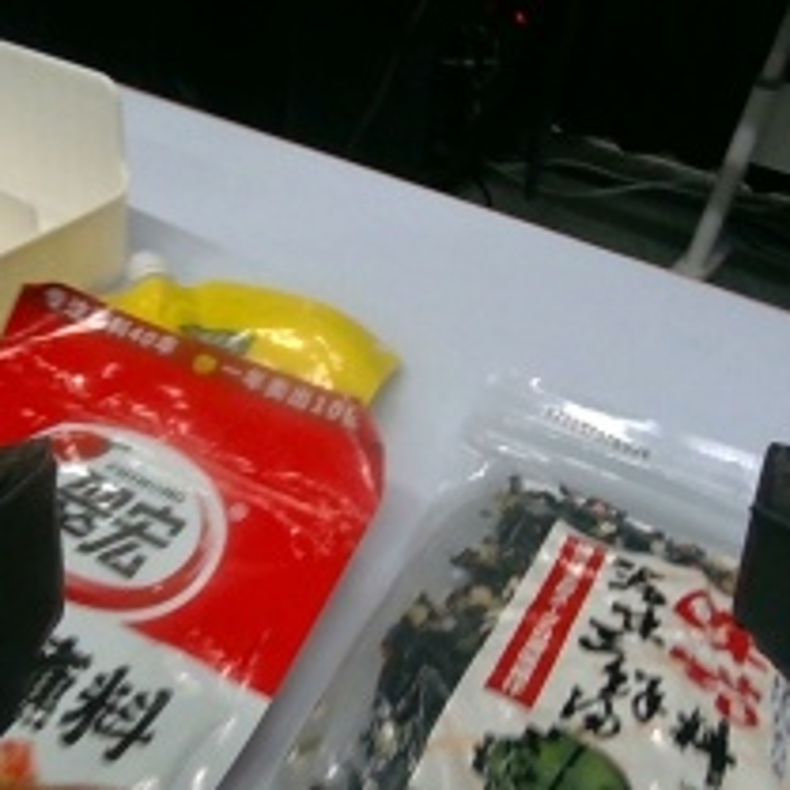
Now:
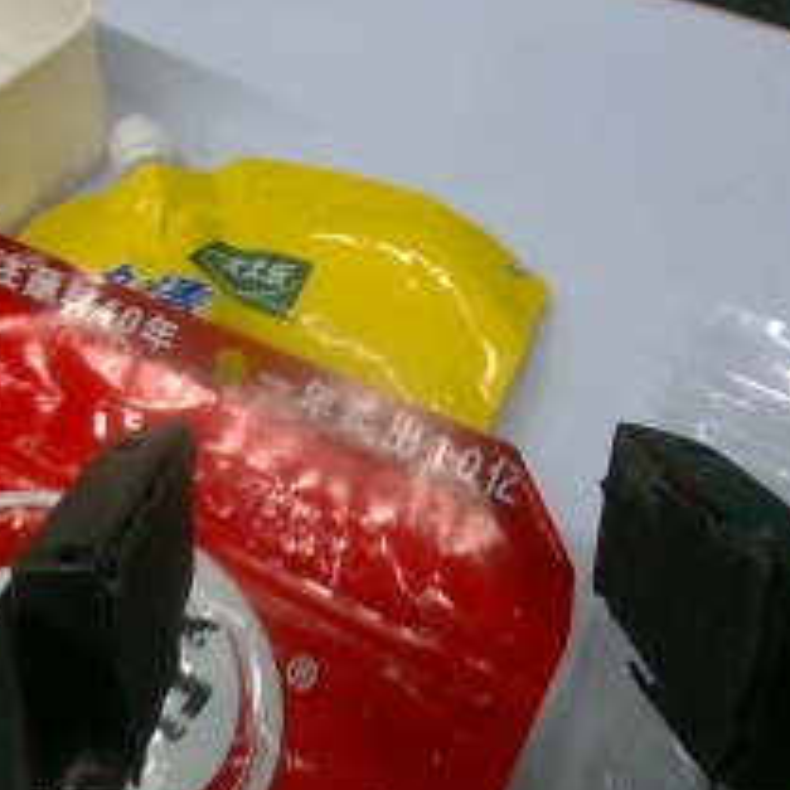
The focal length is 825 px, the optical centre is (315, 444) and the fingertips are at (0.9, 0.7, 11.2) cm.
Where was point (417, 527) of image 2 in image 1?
[304, 442]
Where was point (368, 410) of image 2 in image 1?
[282, 385]
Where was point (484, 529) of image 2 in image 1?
[340, 444]
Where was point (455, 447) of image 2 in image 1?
[327, 403]
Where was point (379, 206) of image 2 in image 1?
[299, 308]
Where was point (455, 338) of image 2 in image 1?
[339, 378]
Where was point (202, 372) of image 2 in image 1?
[189, 365]
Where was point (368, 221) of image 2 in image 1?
[292, 316]
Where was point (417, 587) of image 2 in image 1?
[302, 470]
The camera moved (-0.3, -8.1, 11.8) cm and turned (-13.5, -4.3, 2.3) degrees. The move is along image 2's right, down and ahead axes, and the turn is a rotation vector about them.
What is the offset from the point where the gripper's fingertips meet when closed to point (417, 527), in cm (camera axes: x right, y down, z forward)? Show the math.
Match in image 1: (304, 442)
Lens distortion: small
Corrected for the turn = (304, 442) rotated by (13.5, 4.3, -2.3) degrees = (363, 243)
Shift in y = 243 - 527 = -284 px
Pixels from centre = 243 - 444 = -201 px
Depth = (focal length * move down - pixels from centre * move ahead) / shift = (825 * (-8.1) - (-201) * 11.8) / (-284) = (-6682.5 - (-2371.8)) / (-284) = -4310.7 / (-284) = 15.2 cm
Right of the camera = (x - centre x) * depth / focal length = (417 - 315) * 15.2 / 825 = 1.9 cm
Down from the camera = (y - centre y) * depth / focal length = (527 - 444) * 15.2 / 825 = 1.5 cm
From the fingertips = (right, down, depth) - fingertips = (1.9, 1.5, 15.2) - (0.9, 0.7, 11.2) = (1.0, 0.8, 4.0) cm
Is that point where the fingertips would close? no
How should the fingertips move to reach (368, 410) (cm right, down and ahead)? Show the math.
Match in image 1: (282, 385)
Lens distortion: small
Corrected for the turn = (282, 385) rotated by (13.5, 4.3, -2.3) degrees = (338, 183)
Shift in y = 183 - 410 = -227 px
Pixels from centre = 183 - 444 = -261 px
Depth = (focal length * move down - pixels from centre * move ahead) / shift = (825 * (-8.1) - (-261) * 11.8) / (-227) = (-6682.5 - (-3079.8)) / (-227) = -3602.7 / (-227) = 15.9 cm
Right of the camera = (x - centre x) * depth / focal length = (368 - 315) * 15.9 / 825 = 1.0 cm
Down from the camera = (y - centre y) * depth / focal length = (410 - 444) * 15.9 / 825 = -0.7 cm
From the fingertips = (right, down, depth) - fingertips = (1.0, -0.7, 15.9) - (0.9, 0.7, 11.2) = (0.1, -1.4, 4.7) cm
Is that point where the fingertips would close? no
